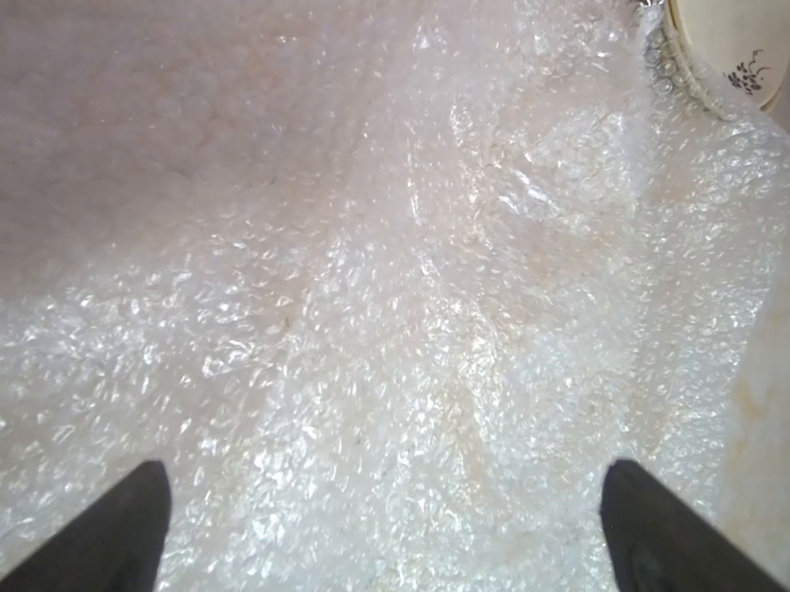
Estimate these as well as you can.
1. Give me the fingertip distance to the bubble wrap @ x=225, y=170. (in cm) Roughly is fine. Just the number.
13
